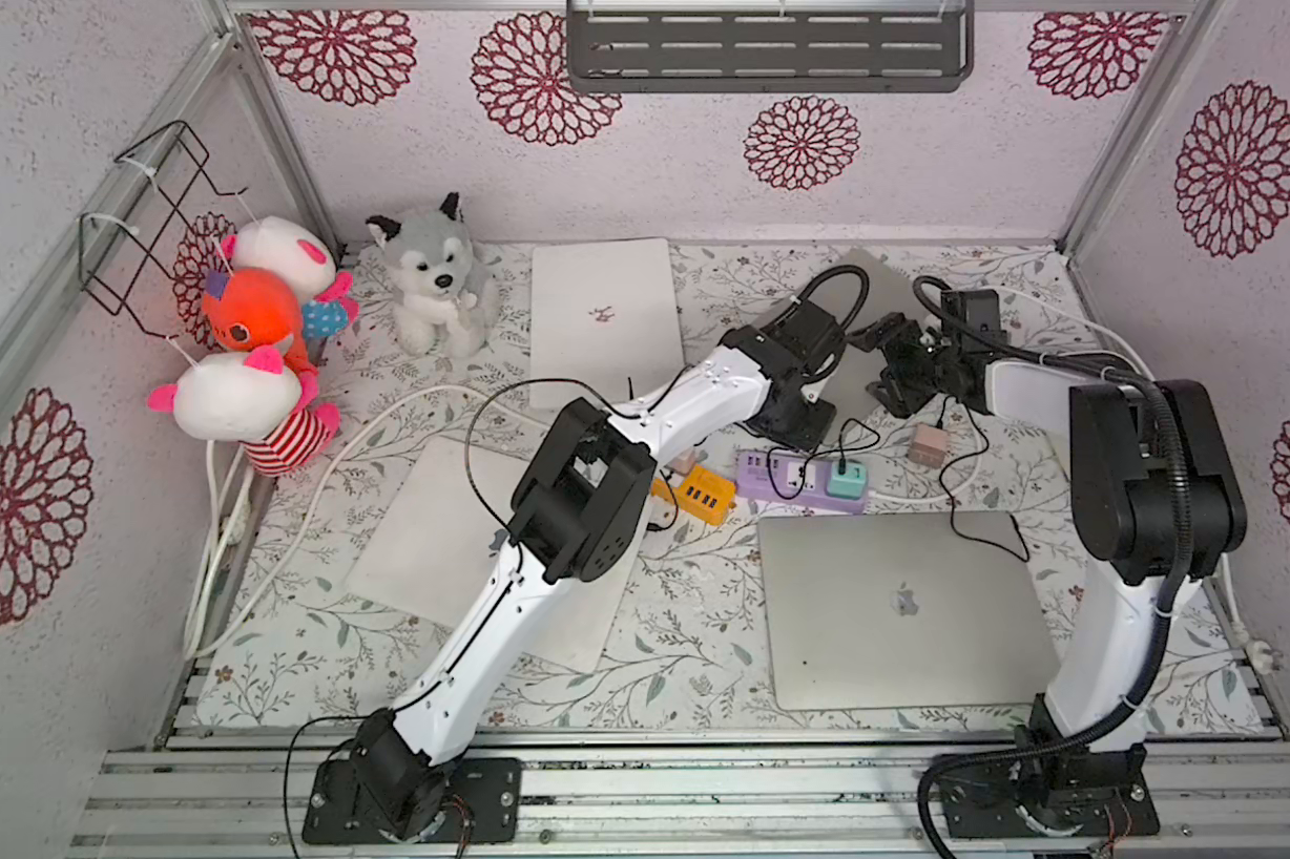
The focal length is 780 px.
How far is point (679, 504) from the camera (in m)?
0.922
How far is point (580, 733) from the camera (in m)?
0.808
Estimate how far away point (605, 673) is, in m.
0.836
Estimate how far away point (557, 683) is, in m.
0.829
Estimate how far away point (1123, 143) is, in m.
1.106
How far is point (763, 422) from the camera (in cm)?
89.1
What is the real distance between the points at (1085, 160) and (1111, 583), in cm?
79.0
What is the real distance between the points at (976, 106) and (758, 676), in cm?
80.3
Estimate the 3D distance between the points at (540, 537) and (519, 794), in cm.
30.8
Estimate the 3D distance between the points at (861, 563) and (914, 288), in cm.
32.5
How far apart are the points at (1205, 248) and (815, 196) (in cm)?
51.7
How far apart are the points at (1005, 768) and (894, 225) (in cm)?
77.7
